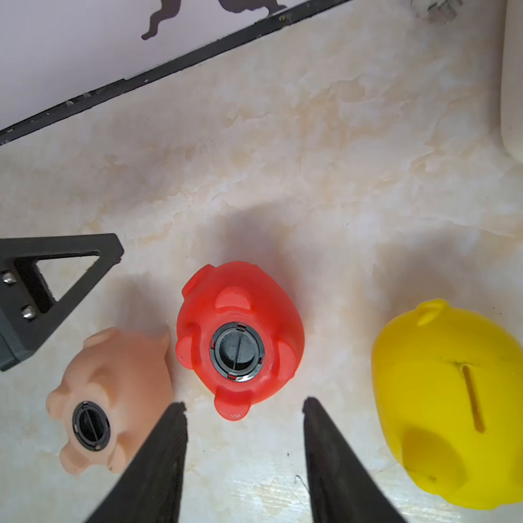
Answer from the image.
Give the along-axis distance from the fingertip plane to the peach-pink piggy bank at pixel column 110, row 400.
Answer: 11.3 cm along the approach axis.
Tell me the gap between the fingertips and the yellow piggy bank at pixel column 461, row 405.
Answer: I'd put it at 14.8 cm.
to reach the peach-pink piggy bank at pixel column 110, row 400 do the jaws go right? (Y/N)
Answer: N
